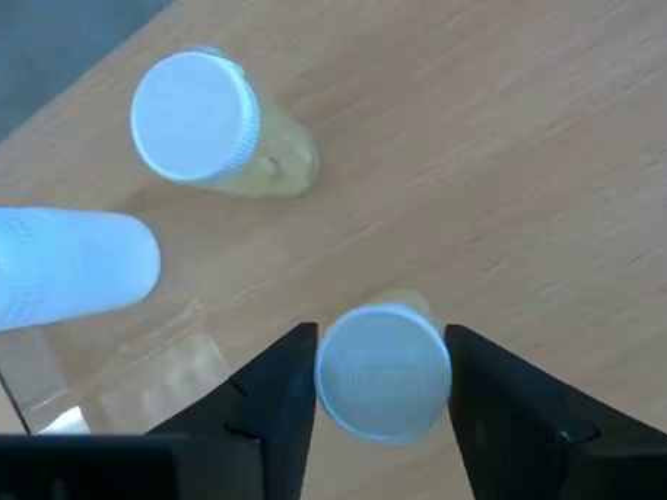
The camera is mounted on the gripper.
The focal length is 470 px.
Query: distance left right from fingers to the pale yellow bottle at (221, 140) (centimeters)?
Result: Left: 3.4 cm.
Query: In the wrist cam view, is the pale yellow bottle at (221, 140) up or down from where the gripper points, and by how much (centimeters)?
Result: Up: 4.7 cm.
